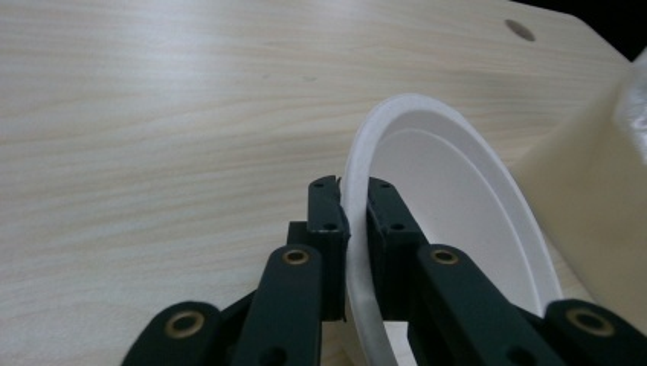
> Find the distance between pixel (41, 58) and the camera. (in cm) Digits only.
17.2
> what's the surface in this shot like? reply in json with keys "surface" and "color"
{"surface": "wood-grain tabletop", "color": "light beige"}
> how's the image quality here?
a bit soft and grainy
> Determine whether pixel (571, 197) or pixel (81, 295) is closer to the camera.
pixel (81, 295)
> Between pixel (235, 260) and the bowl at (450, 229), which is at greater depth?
bowl at (450, 229)
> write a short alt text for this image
a black robot gripper pinches the rim of a white bowl over a table.
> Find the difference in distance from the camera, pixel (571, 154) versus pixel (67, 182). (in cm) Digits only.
6.5
